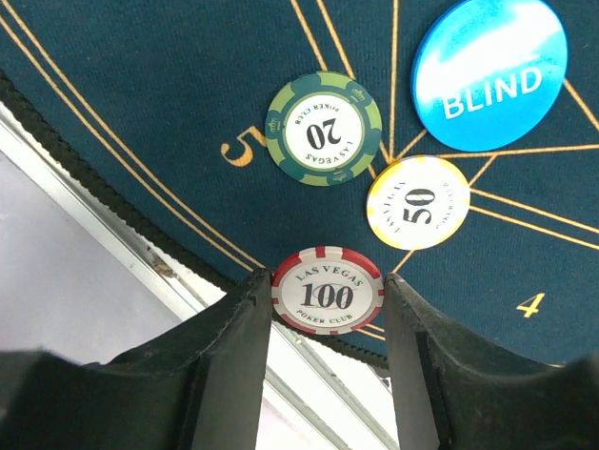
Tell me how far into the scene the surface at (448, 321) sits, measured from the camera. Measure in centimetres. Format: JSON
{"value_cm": 10}
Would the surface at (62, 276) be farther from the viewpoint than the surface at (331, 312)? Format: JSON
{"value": true}
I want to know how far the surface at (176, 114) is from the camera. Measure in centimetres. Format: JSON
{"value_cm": 14}
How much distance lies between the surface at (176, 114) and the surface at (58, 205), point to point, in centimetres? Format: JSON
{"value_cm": 8}
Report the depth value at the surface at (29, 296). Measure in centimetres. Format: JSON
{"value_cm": 17}
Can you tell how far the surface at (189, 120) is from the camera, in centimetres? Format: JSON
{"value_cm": 14}
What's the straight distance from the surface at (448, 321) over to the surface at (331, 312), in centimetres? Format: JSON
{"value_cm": 6}
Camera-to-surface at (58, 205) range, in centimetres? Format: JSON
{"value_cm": 18}
